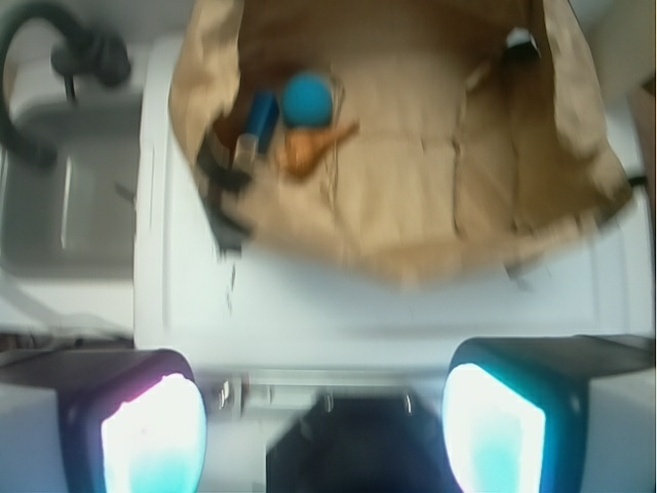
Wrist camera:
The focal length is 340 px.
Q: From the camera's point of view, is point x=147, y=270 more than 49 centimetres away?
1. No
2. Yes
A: 1
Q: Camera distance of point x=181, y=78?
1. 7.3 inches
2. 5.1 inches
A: 1
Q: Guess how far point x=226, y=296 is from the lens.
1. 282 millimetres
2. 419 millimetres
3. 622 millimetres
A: 1
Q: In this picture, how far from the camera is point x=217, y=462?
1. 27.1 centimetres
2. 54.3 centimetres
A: 1
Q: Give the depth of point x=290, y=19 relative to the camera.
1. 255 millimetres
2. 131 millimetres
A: 1
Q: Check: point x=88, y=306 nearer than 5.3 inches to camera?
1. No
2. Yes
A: 1
